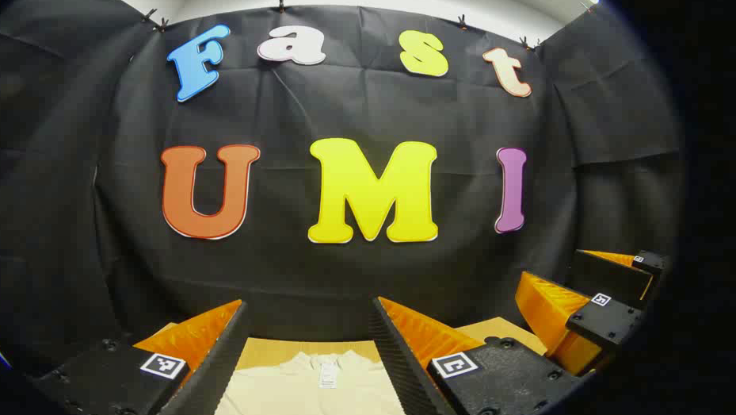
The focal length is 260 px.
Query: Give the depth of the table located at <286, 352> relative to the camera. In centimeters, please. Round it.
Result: roughly 53 centimetres
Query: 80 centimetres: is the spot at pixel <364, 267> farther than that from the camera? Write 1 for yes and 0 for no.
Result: 0
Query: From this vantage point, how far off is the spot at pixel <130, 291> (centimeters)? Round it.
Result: roughly 49 centimetres
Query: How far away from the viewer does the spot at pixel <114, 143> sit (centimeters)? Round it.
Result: roughly 45 centimetres
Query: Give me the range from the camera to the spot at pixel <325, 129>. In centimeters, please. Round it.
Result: roughly 62 centimetres
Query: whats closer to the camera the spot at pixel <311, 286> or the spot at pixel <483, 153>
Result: the spot at pixel <311, 286>
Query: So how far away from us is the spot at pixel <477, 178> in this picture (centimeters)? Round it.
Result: roughly 70 centimetres
